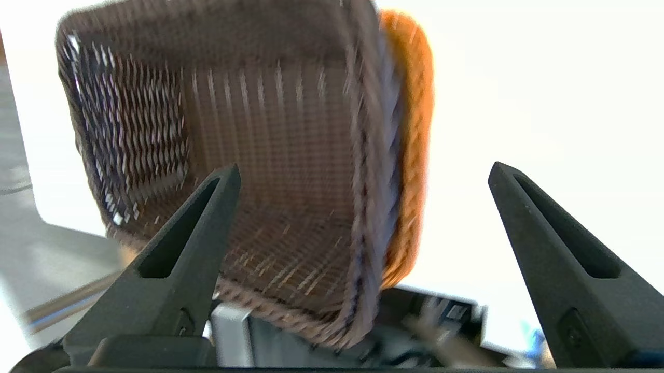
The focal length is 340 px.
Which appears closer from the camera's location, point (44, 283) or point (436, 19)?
point (436, 19)

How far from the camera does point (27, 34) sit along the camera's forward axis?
56.1 cm

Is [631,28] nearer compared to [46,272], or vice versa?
[631,28]

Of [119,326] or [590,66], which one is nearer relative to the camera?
[119,326]

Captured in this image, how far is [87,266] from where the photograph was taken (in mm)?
1525

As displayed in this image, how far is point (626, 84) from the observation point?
0.283 metres

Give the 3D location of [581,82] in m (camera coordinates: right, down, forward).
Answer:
(0.222, -0.094, 0.296)

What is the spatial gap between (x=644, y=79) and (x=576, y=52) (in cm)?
5.6

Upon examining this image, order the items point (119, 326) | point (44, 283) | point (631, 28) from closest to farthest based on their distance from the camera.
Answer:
1. point (119, 326)
2. point (631, 28)
3. point (44, 283)

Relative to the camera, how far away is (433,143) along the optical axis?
36.0cm

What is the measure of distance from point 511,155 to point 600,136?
2.84 inches

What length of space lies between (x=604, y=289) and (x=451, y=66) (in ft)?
1.010

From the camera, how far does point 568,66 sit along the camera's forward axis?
298 millimetres

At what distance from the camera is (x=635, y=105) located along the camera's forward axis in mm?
284

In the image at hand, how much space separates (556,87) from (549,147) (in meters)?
0.055

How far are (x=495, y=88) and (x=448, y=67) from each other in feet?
0.166

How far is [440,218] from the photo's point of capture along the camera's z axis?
0.371 meters

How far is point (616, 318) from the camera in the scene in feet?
0.226

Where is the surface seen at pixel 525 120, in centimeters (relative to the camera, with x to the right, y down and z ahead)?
(18.5, -6.4, 32.0)

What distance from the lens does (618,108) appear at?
11.35 inches

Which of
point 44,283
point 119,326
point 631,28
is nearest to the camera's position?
point 119,326

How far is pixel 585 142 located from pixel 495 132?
0.075m

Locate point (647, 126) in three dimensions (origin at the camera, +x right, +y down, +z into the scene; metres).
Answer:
(0.267, -0.052, 0.283)
